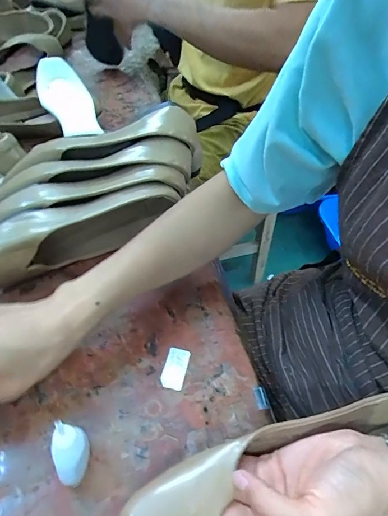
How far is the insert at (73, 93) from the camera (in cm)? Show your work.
Edges: (43, 58), (95, 135)
True size: about 17.8 cm
Apparent size = sqrt((95 - 43)^2 + (135 - 58)^2) = 93 px
Focal length: about 350 px
Distance = focal length * true size / apparent size = 350 * 17.8 / 93 = 67.0 cm
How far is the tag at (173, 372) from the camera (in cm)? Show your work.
Edges: (180, 348), (169, 389)
True size: about 4.0 cm
Apparent size = sqrt((180 - 169)^2 + (389 - 348)^2) = 42 px
Distance = focal length * true size / apparent size = 350 * 4.0 / 42 = 33.3 cm
